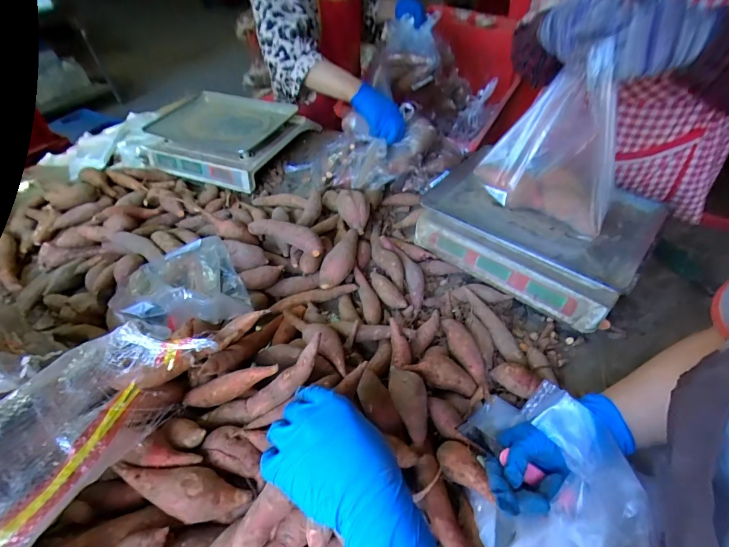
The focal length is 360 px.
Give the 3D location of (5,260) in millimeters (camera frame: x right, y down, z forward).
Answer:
(-701, -25, 696)

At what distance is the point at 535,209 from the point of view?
0.608 metres

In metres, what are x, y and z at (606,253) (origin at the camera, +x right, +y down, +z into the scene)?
(0.371, -0.030, 0.544)

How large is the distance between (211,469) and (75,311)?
0.411m

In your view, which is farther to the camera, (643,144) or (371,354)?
(643,144)

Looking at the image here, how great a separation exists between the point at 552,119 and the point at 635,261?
240 mm

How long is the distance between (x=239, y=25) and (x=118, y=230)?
2.150m

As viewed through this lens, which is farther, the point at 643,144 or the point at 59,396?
the point at 643,144

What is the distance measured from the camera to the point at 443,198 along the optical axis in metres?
0.652

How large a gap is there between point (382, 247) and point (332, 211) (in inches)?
7.56

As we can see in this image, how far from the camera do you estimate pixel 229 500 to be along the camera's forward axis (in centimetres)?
35.5

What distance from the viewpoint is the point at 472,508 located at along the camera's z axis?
0.380 metres

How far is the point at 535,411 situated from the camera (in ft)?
1.039

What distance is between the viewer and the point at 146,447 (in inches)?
14.15

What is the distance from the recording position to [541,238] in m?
0.567

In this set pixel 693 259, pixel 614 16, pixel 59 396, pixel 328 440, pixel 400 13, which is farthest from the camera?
pixel 400 13

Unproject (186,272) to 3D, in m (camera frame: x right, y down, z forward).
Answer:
(-0.283, -0.001, 0.565)

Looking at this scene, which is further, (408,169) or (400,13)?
(400,13)

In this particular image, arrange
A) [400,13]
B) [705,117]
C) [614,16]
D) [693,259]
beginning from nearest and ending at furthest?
[614,16] < [705,117] < [693,259] < [400,13]

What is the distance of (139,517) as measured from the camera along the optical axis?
349 mm

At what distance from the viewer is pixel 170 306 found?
43.4 cm

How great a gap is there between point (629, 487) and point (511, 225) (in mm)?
389

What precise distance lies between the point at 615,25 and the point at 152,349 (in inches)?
25.79
